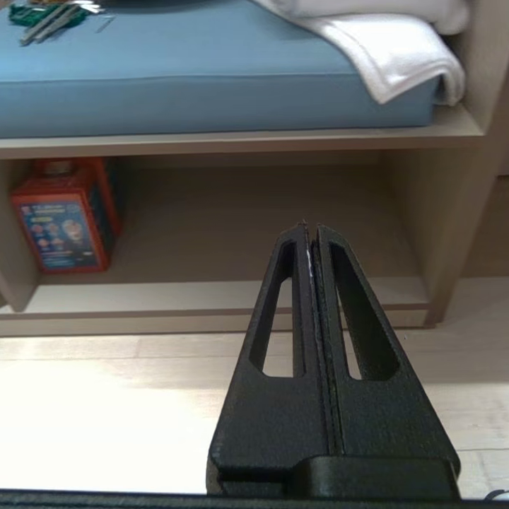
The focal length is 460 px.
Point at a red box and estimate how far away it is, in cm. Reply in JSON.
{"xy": [59, 200], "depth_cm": 83.5}
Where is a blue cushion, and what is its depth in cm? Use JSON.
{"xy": [198, 66], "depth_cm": 61.4}
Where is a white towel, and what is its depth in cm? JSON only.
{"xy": [396, 50], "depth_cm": 60.5}
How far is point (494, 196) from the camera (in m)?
1.23
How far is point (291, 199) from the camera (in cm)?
110.9
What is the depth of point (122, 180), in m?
1.17
